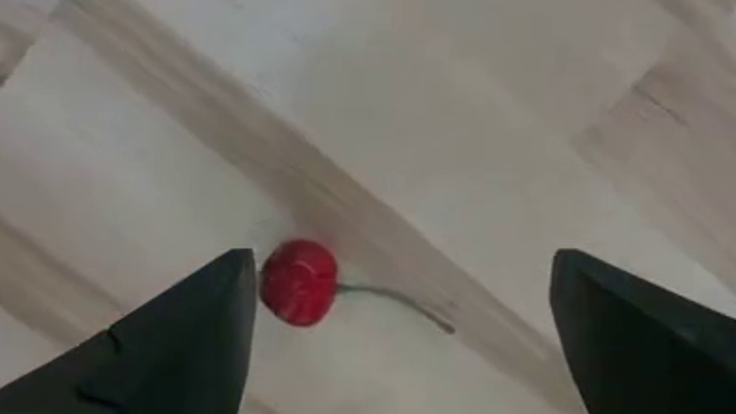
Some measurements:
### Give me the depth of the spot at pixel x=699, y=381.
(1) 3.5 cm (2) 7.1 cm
2

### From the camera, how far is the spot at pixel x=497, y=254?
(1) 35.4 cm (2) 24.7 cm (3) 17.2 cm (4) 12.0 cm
3

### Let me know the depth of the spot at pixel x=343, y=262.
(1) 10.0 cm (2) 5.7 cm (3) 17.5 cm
3

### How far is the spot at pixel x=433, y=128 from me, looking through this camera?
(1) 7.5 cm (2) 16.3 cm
2

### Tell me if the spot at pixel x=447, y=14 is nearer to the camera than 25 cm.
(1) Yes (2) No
1

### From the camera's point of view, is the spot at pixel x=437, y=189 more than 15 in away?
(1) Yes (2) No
2

